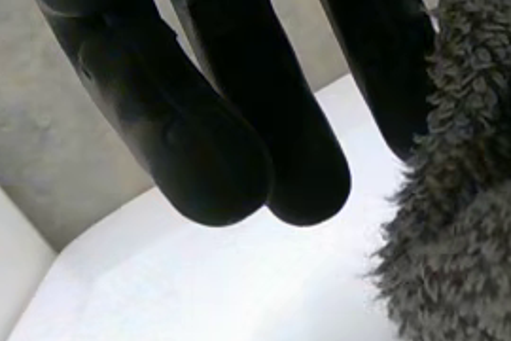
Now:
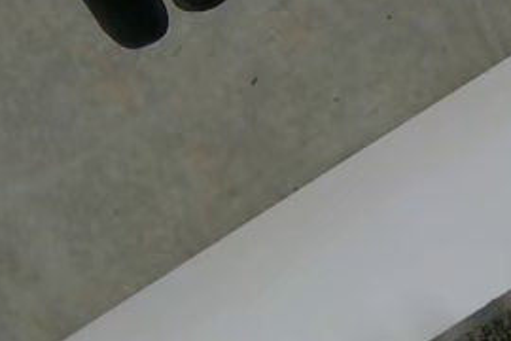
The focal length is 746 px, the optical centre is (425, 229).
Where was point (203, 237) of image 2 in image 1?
[316, 78]
